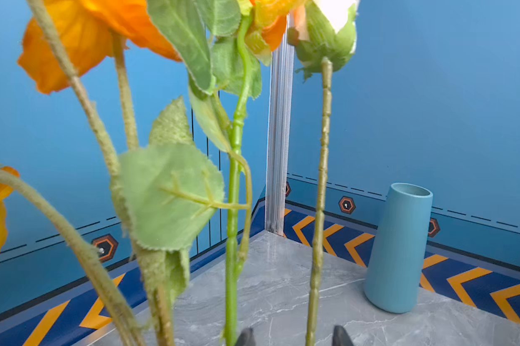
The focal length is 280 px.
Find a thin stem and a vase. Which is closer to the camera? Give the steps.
Thin stem: pixel (326, 62), depth ≈ 17.5 cm
Vase: pixel (401, 237), depth ≈ 48.4 cm
Compare the depths: 17.5 < 48.4
Closer: thin stem
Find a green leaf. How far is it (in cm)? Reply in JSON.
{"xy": [171, 5], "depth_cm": 9.3}
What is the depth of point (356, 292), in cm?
57.0
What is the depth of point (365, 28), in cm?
62.4
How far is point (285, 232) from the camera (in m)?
0.86
